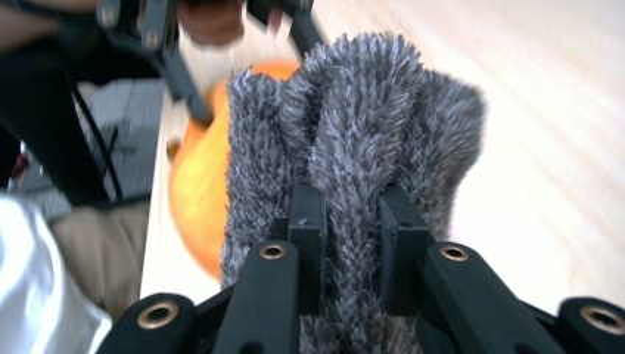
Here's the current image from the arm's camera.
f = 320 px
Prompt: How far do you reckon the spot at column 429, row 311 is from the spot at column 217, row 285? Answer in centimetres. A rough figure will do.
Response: 16cm.

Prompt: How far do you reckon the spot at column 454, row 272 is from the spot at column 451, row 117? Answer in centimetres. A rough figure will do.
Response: 5cm.

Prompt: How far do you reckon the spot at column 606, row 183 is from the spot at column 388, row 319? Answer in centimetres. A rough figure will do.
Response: 23cm.

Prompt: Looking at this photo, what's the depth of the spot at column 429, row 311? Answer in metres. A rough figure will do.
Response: 0.07m.

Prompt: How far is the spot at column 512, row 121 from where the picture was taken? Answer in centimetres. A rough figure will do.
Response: 27cm.

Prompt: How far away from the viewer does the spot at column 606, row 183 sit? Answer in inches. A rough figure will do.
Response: 9in.

